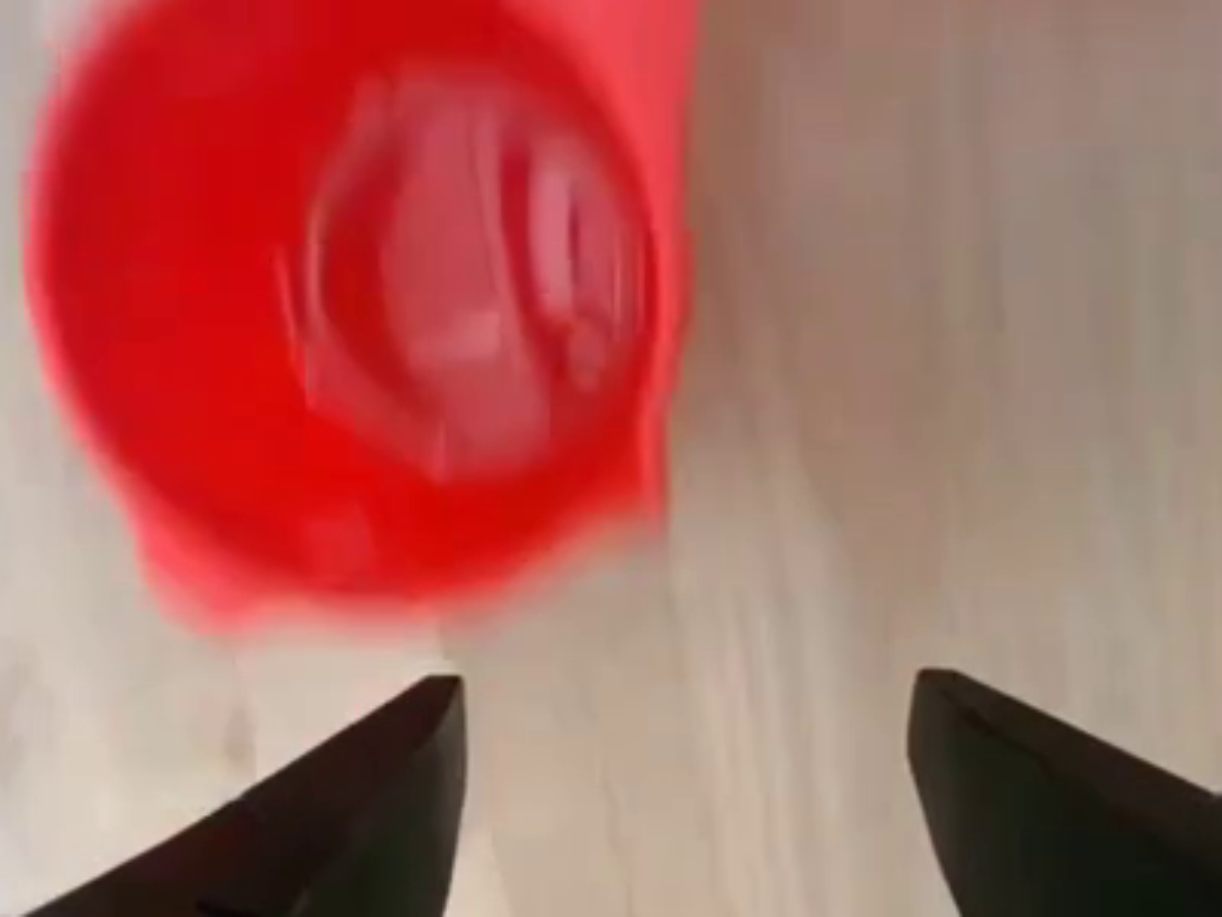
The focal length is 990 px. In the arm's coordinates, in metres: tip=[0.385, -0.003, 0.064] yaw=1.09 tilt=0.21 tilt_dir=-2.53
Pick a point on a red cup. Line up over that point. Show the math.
Red cup: at (358, 243)
Going straight down, the gripper lands at: (737, 571)
Offset right in the image: about -0.063 m
Offset up in the image: about 0.055 m
Image right, in the arm's axes = (cos(yaw), sin(yaw)) = (cos(1.09), sin(1.09)) = (0.462, 0.887)
Image up, in the arm's axes = (-sin(yaw), cos(yaw)) = (-0.887, 0.462)
Move = offset right * image right + offset up * image up = -0.063 * (0.462, 0.887) + 0.055 * (-0.887, 0.462) = (-0.078, -0.030) m
Goal = tip + move = (0.385, -0.003) + (-0.078, -0.030) = (0.307, -0.033) m
Length of the move = sqrt((-0.078)^2 + (-0.030)^2) = 0.084 m
Lined up to begin with (within 0.02 m)? 0.084 >= 0.02, so no
